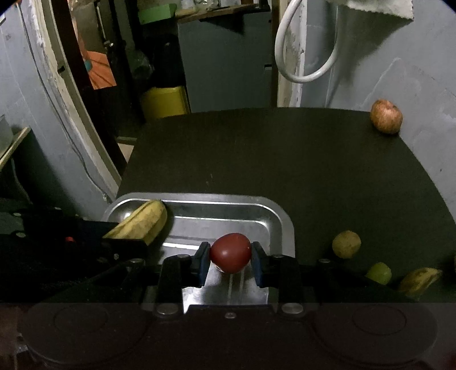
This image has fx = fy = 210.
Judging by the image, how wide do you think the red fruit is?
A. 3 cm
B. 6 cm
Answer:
A
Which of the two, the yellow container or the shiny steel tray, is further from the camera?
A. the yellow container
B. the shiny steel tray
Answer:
A
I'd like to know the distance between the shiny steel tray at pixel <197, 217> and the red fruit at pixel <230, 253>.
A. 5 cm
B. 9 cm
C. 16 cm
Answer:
B
